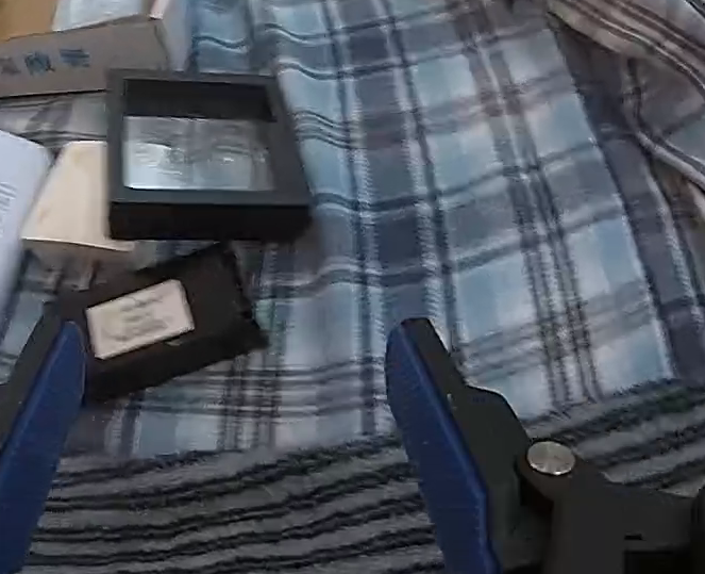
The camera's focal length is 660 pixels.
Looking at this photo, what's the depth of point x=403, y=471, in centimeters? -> 15.5cm
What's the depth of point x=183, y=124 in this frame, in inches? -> 9.8in
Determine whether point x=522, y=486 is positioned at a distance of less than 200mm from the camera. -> yes
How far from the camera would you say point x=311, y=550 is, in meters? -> 0.148m
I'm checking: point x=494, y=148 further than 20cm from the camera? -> yes
